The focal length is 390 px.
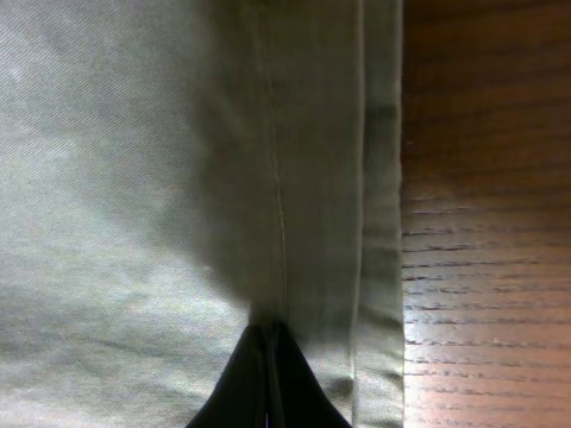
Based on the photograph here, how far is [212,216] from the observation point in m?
0.09

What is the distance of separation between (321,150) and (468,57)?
1.14 inches

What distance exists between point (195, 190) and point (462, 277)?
6.0cm

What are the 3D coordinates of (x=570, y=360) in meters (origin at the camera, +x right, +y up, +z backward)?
(0.062, -0.032, -0.088)

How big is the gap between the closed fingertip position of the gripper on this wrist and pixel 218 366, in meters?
0.02

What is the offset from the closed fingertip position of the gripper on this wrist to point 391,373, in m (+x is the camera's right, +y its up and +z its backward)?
(0.031, -0.005, -0.001)

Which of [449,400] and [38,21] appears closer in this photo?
[38,21]

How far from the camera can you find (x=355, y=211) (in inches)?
3.15

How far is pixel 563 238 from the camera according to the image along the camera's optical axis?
0.08 meters

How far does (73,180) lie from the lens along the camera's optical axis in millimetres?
88

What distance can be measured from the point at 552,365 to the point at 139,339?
0.329ft

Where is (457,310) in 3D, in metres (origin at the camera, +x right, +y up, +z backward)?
(0.038, -0.021, -0.087)

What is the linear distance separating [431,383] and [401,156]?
0.06 meters

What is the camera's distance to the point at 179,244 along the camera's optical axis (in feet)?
0.29

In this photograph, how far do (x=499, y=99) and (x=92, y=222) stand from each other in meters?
0.09

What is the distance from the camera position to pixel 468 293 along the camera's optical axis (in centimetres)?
8.4

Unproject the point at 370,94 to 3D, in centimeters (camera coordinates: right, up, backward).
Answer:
(1.5, 2.1, -7.0)

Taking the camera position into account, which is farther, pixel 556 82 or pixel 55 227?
pixel 55 227

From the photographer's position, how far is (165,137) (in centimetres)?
8.1

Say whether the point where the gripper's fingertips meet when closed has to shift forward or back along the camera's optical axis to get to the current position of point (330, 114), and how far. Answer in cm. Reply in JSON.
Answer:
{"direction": "back", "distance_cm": 2.2}

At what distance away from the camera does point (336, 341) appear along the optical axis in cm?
9.3

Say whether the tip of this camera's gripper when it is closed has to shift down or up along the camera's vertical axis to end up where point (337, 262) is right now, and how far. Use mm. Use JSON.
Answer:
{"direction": "up", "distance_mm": 24}

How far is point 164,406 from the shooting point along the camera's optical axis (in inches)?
4.39

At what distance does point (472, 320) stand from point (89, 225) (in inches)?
3.61
